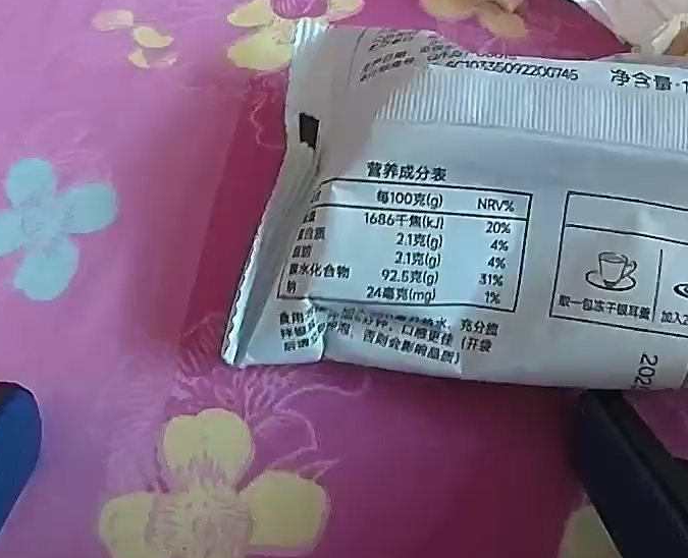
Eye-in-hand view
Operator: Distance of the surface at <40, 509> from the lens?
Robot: 10.2 cm
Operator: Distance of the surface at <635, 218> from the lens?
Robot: 9.9 cm
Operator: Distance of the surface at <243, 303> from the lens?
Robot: 11.1 cm
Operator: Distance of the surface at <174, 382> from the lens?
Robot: 11.7 cm
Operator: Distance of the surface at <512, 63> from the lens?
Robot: 10.3 cm
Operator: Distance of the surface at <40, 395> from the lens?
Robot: 11.3 cm
